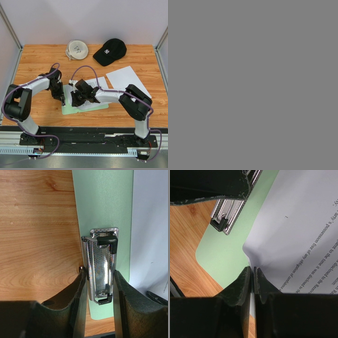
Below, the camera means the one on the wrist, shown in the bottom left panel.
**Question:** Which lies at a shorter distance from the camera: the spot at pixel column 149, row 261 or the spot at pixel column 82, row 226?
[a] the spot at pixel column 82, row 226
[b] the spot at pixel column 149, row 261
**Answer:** [a]

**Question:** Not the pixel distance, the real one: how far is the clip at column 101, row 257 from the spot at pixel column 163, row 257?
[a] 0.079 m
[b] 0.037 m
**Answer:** [a]

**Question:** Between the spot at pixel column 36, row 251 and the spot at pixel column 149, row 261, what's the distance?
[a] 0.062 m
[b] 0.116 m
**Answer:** [b]

